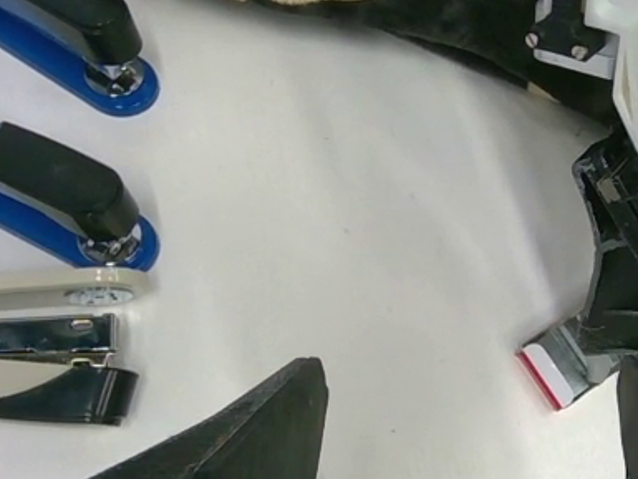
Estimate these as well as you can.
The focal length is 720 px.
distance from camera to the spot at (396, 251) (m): 0.394
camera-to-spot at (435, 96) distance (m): 0.437
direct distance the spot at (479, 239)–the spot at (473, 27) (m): 0.122
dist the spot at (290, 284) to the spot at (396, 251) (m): 0.060
